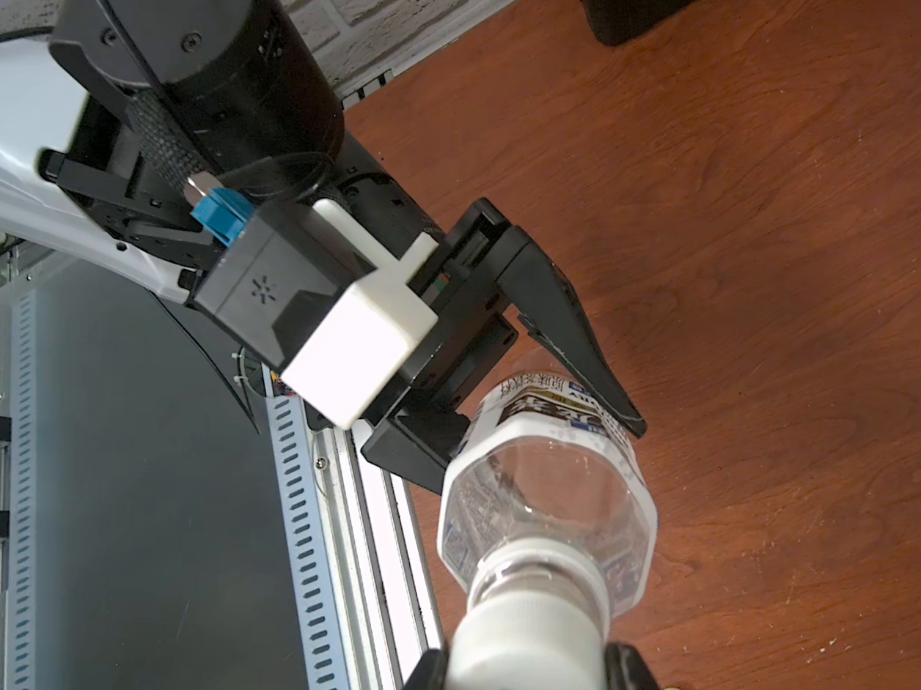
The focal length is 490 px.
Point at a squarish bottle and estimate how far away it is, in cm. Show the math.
Position in the image: (530, 436)
Edges: (439, 550), (644, 588)
Span in the image = sqrt((644 - 439)**2 + (588 - 550)**2) = 208 px
Real span ~ 6.3 cm
Depth = focal length * real span / span in the image = 490 * 6.3 / 208 = 14.8 cm
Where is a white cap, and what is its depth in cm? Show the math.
Position in the image: (525, 681)
Edges: (446, 684), (605, 684)
Span in the image = 605 - 446 = 159 px
Real span ~ 2.7 cm
Depth = focal length * real span / span in the image = 490 * 2.7 / 159 = 8.3 cm
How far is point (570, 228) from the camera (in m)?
0.44
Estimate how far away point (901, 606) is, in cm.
31.7
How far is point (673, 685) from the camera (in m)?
0.35
